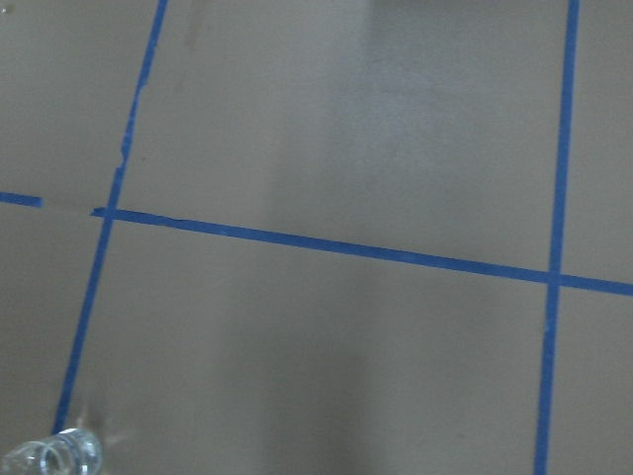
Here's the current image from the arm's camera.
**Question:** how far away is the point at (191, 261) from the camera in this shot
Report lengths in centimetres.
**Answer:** 41.9 centimetres.

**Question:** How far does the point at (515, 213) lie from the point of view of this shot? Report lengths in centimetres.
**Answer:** 39.9 centimetres.

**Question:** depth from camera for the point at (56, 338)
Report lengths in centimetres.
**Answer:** 41.7 centimetres.

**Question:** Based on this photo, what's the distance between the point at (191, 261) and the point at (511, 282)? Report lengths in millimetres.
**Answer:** 283 millimetres.

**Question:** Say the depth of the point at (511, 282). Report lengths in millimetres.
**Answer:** 389 millimetres.

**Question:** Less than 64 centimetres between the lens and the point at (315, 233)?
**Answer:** Yes.

